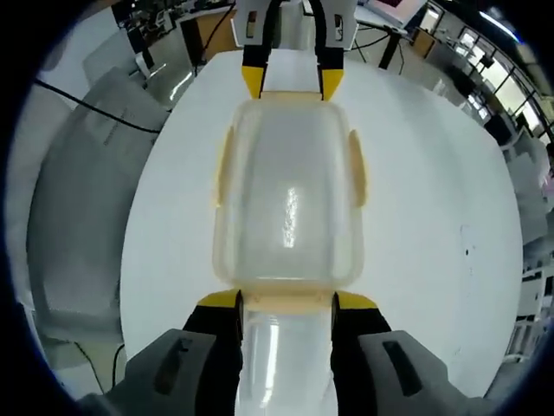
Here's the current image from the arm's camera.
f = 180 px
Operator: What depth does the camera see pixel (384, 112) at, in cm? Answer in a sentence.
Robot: The range from the camera to pixel (384, 112) is 28.5 centimetres.
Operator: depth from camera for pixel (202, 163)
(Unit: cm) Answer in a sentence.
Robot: The z-distance from the camera to pixel (202, 163) is 23.8 centimetres.
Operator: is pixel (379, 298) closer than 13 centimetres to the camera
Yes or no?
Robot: no
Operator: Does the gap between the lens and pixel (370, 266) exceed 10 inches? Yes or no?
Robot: no
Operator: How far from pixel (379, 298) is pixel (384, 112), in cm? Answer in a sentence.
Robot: The segment joining pixel (384, 112) and pixel (379, 298) has a length of 32.9 centimetres.
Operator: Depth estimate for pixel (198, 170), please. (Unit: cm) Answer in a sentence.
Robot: The distance from the camera to pixel (198, 170) is 23.5 centimetres.
